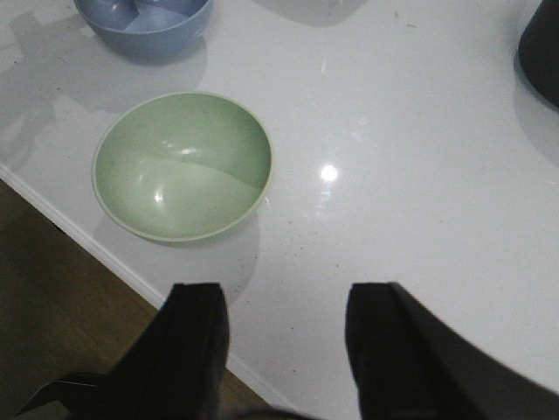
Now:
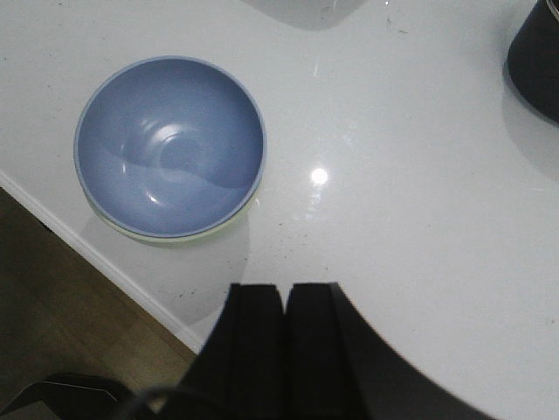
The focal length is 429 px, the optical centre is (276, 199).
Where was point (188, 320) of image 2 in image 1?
hidden
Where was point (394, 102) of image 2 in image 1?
[403, 97]
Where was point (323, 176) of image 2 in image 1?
[333, 173]
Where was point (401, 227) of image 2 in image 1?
[412, 223]
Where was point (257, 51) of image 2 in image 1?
[264, 49]
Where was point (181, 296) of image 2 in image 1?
hidden
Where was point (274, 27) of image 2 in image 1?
[281, 24]
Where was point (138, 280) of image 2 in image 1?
[150, 280]
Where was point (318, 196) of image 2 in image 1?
[327, 193]
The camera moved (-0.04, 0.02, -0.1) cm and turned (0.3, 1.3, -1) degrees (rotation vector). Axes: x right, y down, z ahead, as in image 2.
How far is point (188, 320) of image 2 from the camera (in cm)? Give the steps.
In image 1: hidden, so can't triangulate
Depth ≈ 32.7 cm
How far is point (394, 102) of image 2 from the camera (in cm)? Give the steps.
In image 1: (403, 97)
Lens distortion: small
Without the rotation = (403, 97) rotated by (-0.3, -1.3, 1) degrees = (394, 102)
Shift in x = 394 - 394 = 0 px, too small to triangulate
Depth ≈ 44.1 cm
